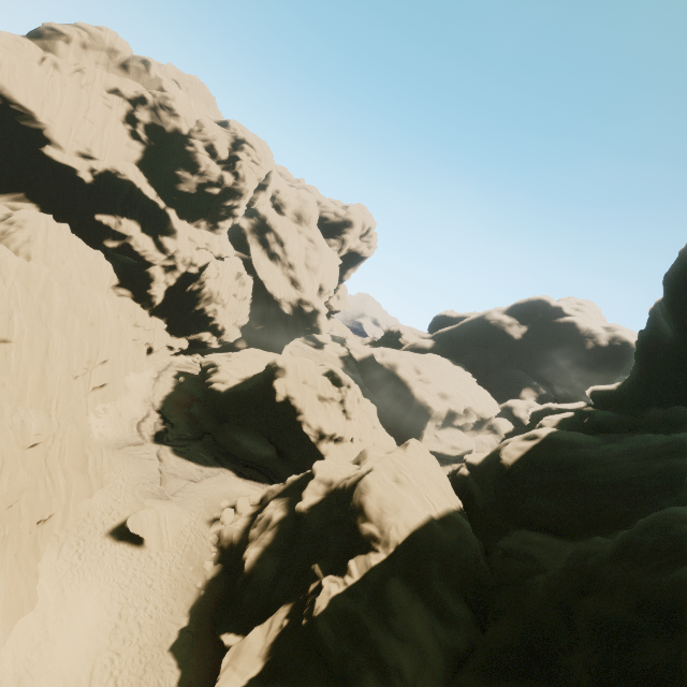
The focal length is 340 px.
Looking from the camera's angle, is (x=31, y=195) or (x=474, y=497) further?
(x=31, y=195)

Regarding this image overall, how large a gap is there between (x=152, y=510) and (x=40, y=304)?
1721cm

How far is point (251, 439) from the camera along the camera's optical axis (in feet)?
126

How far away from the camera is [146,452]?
105 ft

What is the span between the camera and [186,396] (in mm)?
43938

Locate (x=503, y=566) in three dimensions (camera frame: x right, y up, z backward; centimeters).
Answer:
(914, -1269, -1956)

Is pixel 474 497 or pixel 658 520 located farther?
pixel 474 497

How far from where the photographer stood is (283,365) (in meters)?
39.1

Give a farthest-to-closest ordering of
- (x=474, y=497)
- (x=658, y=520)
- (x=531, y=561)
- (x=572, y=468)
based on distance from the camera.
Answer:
(x=474, y=497), (x=572, y=468), (x=531, y=561), (x=658, y=520)

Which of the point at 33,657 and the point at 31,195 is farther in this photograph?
the point at 31,195

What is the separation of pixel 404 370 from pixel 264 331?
103ft

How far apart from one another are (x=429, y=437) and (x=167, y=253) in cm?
5372

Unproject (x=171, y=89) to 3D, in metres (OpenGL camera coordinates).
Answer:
(-27.32, 40.26, -54.47)

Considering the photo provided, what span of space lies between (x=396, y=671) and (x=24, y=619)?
1758 cm

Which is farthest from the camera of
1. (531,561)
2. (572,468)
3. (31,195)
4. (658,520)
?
(31,195)

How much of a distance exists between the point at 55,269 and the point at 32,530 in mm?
25461

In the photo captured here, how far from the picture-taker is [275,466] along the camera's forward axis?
37750mm

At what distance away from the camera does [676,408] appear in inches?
1171

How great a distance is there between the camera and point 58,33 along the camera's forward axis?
149 feet

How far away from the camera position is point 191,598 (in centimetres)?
2138

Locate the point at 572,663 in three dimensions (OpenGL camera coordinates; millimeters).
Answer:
(8757, -12243, -13125)

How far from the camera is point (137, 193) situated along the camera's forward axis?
1893 inches

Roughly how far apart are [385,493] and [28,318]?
2741 centimetres
